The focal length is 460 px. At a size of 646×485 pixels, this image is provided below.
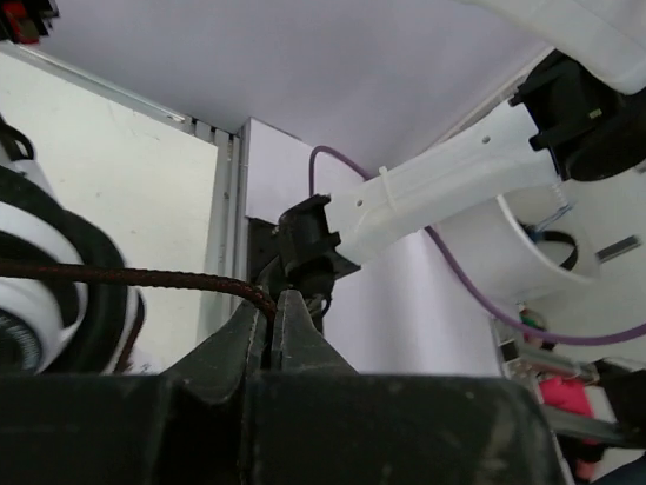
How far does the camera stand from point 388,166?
0.829 meters

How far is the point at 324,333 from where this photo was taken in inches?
22.84

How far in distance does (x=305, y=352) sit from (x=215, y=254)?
467 mm

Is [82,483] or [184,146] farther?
[184,146]

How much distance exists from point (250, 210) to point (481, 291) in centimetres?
47.1

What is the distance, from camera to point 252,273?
544 mm

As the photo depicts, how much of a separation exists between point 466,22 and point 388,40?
102 millimetres

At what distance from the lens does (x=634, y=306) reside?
61.21 inches

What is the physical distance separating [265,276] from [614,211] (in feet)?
5.399

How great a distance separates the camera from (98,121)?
1.743ft

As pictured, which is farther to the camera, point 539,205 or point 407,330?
point 539,205

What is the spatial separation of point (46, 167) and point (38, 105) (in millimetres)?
86

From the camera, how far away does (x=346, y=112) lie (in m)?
0.720

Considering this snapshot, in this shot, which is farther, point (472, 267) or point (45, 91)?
point (472, 267)

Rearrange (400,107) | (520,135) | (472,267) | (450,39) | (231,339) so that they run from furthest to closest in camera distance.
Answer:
(472,267), (400,107), (450,39), (520,135), (231,339)

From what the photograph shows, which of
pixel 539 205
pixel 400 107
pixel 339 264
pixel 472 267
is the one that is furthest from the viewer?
pixel 539 205

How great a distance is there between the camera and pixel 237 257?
56.2cm

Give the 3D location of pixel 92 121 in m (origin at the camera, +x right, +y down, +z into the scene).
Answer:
(-0.272, -0.142, 0.526)

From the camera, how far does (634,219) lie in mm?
1656

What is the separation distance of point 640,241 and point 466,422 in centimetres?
190.2

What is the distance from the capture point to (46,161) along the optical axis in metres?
0.463

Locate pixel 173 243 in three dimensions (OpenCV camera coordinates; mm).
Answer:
(-168, 1, 509)

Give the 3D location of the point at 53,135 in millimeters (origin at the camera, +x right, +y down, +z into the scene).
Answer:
(-295, -117, 485)
